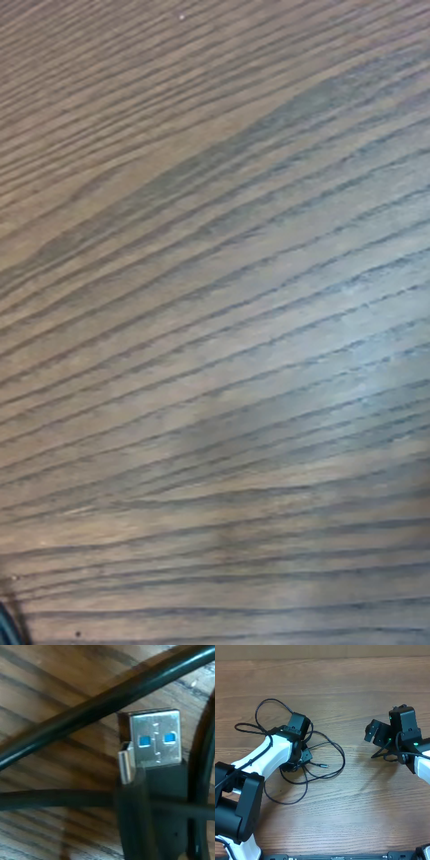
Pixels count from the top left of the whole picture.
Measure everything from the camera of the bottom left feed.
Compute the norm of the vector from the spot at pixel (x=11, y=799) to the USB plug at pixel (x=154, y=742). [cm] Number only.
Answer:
4.0
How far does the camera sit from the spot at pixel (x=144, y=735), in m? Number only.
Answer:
0.078
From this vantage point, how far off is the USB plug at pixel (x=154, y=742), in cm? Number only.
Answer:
7.9
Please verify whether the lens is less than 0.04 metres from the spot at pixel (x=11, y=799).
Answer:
no
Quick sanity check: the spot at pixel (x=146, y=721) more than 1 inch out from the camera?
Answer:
yes
